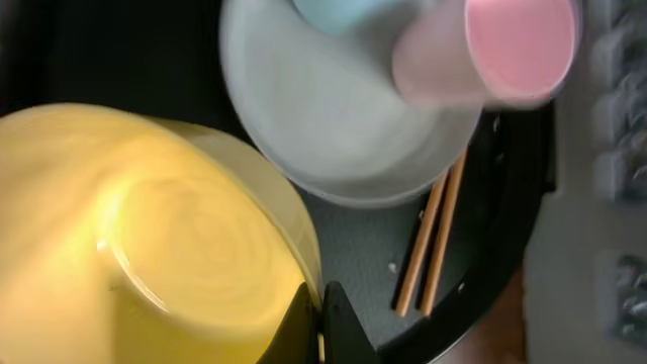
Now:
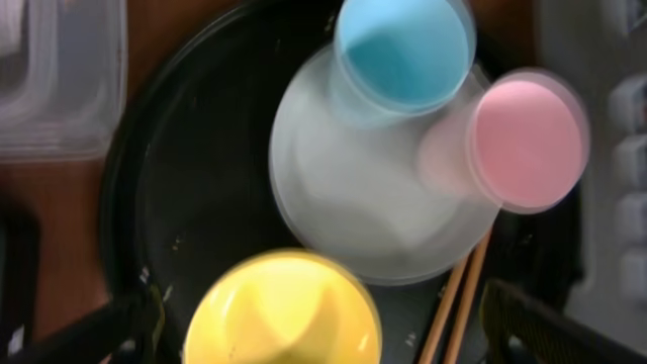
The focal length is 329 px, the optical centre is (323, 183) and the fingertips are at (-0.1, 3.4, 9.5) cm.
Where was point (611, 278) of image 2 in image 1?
[582, 183]
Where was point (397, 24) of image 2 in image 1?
out of view
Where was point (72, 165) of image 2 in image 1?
out of view
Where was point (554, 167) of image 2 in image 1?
[547, 52]
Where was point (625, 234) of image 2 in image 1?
[598, 139]
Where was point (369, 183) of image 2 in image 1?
[337, 96]
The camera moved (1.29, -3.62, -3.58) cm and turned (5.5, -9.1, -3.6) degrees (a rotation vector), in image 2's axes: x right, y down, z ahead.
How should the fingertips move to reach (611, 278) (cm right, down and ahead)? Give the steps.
Match in image 1: (582, 183)
Lens distortion: small
Corrected for the turn = (582, 183) rotated by (-5.5, 9.1, 3.6) degrees = (681, 238)
Shift in x = 681 - 611 = 70 px
Pixels from centre = 681 - 323 = 358 px
Depth = (focal length * move right - pixels from centre * move ahead) / shift = (329 * 1.29 - 358 * (-3.58)) / 70 = (424.41 - (-1281.64)) / 70 = 1706.05 / 70 = 24.4 cm
Right of the camera: about 21.6 cm
Down from the camera: about 7.2 cm
Offset = (right, down, depth) - fingertips = (21.6, 7.2, 24.4) - (-0.1, 3.4, 9.5) = (21.7, 3.8, 14.9) cm
Between the fingers? no
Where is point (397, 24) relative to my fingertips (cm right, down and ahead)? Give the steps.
Match in image 1: out of view, so can't triangulate
Estimated depth: about 18.8 cm
Right of the camera = (x - centre x) * depth / focal length = (397 - 323) * 18.8 / 329 = 4.2 cm
Down from the camera = (y - centre y) * depth / focal length = (24 - 183) * 18.8 / 329 = -9.1 cm
Offset = (right, down, depth) - fingertips = (4.2, -9.1, 18.8) - (-0.1, 3.4, 9.5) = (4.3, -12.5, 9.3) cm
Between the fingers? no
